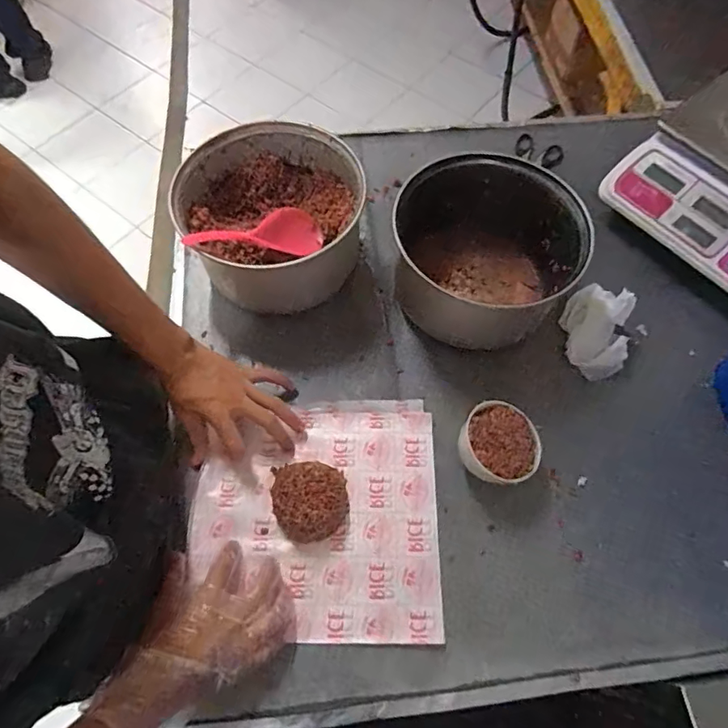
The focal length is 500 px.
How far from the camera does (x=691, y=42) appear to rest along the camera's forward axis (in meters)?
1.122

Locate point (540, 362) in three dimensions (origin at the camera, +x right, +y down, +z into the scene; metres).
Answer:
(0.223, -0.002, 0.633)

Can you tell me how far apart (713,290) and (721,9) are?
0.810 meters

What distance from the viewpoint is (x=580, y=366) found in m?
0.639

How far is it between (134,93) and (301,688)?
2299 millimetres

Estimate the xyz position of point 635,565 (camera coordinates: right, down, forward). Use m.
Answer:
(0.295, 0.219, 0.546)

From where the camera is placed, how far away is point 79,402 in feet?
1.164

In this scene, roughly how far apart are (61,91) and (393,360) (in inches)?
85.27

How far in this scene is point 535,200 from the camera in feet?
2.119

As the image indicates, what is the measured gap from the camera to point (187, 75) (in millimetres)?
2091

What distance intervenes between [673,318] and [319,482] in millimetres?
538

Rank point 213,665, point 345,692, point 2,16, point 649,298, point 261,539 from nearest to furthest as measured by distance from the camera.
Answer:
point 213,665 → point 345,692 → point 261,539 → point 649,298 → point 2,16

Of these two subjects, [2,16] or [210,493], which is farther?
[2,16]

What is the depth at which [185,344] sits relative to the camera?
1.827 ft

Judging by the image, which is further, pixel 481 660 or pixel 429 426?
pixel 429 426

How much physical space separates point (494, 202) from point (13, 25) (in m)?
2.348

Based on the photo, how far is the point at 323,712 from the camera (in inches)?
19.10

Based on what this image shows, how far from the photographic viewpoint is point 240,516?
1.861 ft

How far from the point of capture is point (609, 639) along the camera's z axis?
1.680 feet

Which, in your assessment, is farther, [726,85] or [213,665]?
[726,85]

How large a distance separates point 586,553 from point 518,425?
6.17 inches

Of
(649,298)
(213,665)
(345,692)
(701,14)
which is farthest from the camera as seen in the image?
(701,14)

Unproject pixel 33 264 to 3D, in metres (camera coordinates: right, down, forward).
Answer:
(-0.285, -0.086, 0.434)
